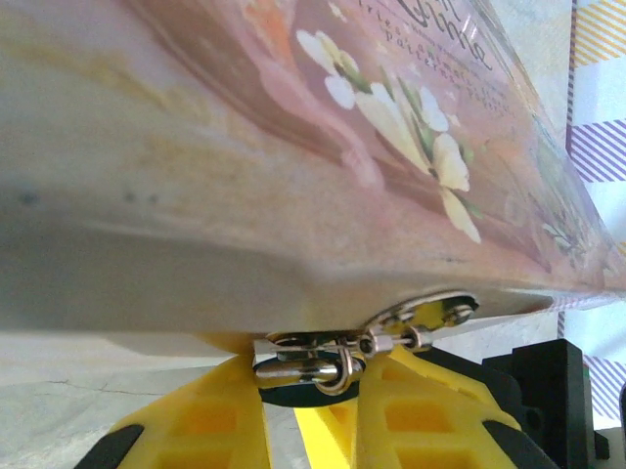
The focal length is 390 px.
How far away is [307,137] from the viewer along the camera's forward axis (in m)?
0.063

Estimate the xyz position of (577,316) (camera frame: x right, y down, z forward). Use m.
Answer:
(0.419, 0.124, 0.588)

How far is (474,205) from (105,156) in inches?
3.21

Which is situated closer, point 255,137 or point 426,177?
point 255,137

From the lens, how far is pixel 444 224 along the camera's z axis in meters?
0.081

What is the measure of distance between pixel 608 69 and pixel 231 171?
70.9cm

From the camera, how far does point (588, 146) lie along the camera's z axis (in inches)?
22.49

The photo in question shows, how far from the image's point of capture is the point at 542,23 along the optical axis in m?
0.455

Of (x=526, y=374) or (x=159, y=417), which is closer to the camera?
(x=159, y=417)

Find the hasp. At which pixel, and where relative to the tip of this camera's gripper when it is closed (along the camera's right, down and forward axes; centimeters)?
(421,315), offset (2.4, -1.8, -0.9)

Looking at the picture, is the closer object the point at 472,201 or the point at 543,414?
the point at 472,201

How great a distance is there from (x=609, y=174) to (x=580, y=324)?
0.755ft

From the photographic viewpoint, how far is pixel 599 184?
56.3 centimetres

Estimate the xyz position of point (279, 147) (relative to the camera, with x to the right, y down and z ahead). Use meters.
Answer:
(-0.004, -0.014, 0.058)

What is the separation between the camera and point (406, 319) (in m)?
0.083

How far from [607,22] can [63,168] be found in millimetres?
749

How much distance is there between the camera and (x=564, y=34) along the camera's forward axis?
50.6 centimetres

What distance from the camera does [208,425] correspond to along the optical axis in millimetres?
63
